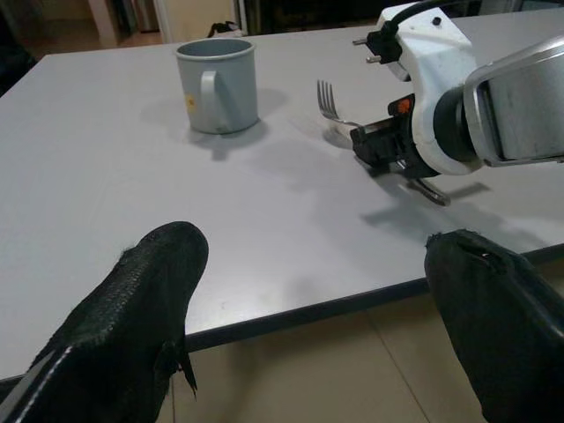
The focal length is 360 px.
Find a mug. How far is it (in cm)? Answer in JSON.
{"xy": [216, 66], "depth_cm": 32.7}
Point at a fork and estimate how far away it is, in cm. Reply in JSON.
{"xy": [326, 100], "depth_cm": 42.4}
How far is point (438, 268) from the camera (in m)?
0.092
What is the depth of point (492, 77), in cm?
16.4
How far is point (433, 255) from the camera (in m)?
0.096
